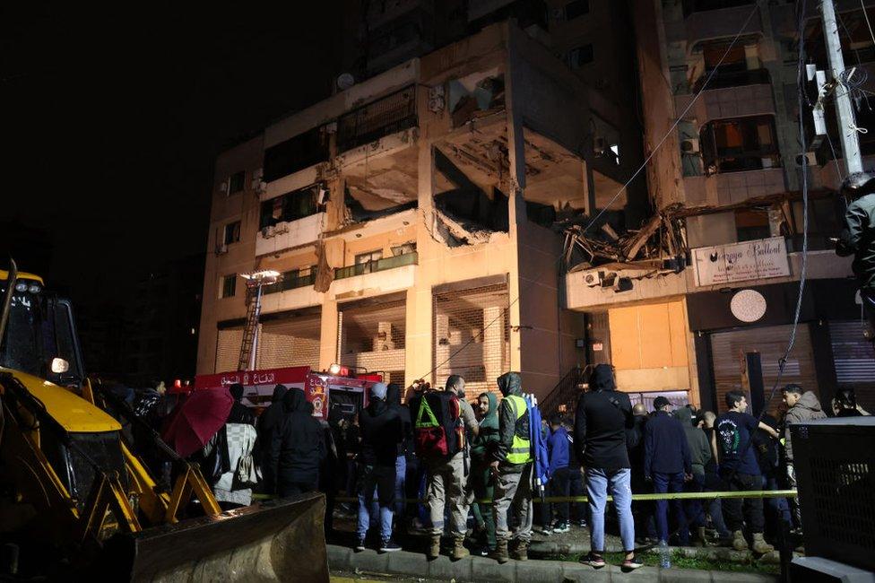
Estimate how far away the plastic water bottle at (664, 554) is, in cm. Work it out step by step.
Endpoints: (663, 541), (665, 568)
Real size ≈ 32.6 cm
Size in pixels = √((665 − 663)² + (568 − 541)²) = 27 px
Focal length ≈ 530 px
Distance from the camera = focal length × real size ÷ size in pixels = 530 × 32.6 ÷ 27 = 639.9 cm
